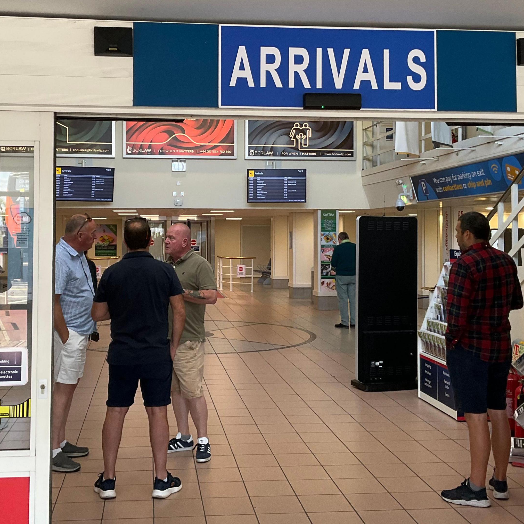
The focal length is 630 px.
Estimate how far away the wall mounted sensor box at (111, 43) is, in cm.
236.9
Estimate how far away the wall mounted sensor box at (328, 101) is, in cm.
245.9
